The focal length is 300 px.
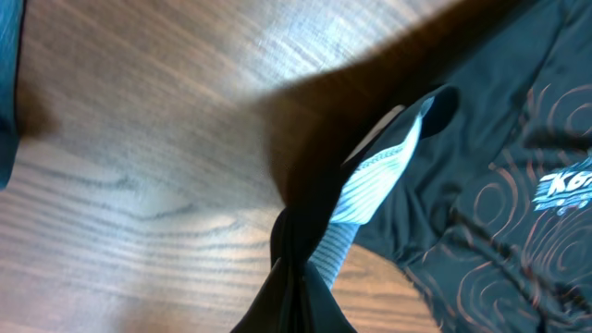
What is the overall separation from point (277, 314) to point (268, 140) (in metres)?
0.123

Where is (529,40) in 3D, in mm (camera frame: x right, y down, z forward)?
(147, -80, 188)

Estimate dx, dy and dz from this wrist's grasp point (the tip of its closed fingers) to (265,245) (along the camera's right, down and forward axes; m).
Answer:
(-0.020, 0.019, 0.106)

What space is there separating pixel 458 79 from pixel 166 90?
0.170 metres

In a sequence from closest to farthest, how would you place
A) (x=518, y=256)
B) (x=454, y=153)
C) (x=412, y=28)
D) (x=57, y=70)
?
(x=57, y=70)
(x=412, y=28)
(x=454, y=153)
(x=518, y=256)

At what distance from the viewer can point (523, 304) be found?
289 millimetres

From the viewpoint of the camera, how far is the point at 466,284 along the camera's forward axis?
260 mm

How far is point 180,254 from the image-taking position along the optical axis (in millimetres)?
190

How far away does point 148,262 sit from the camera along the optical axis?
187 millimetres

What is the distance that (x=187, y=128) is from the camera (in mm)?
161

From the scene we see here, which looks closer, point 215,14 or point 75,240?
point 215,14

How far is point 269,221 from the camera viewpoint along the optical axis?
0.195m

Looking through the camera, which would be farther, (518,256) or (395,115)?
(518,256)

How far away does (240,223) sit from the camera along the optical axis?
19.1cm

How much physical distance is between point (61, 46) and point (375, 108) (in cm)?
16.2

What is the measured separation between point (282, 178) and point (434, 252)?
145mm

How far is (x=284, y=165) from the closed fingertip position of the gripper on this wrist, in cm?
9.4

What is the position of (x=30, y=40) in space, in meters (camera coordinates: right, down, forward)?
(-0.118, -0.056, 0.132)

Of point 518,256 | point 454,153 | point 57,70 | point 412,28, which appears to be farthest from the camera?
point 518,256

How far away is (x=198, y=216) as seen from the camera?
0.599 ft

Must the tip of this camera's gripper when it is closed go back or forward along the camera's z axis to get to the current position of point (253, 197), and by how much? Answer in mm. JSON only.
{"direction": "forward", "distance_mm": 91}

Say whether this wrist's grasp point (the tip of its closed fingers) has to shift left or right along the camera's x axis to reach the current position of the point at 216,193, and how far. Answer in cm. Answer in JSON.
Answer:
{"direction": "left", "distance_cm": 4.7}

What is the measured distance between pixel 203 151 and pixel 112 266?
94mm

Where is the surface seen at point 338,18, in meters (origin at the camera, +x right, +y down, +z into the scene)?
(0.022, -0.078, 0.157)

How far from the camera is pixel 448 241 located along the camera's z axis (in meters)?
0.238

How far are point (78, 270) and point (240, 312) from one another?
0.108 metres
